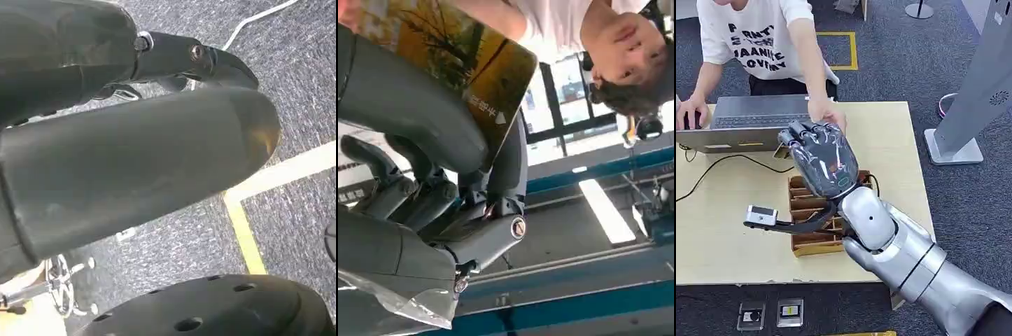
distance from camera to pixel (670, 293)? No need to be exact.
1.8 m
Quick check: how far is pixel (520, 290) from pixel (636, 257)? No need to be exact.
0.9 m
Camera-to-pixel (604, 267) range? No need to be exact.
2.2 m
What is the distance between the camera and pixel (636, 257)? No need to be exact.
2.1 m
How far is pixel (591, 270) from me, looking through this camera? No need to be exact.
2.2 m
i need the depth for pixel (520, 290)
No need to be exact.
2.3 m
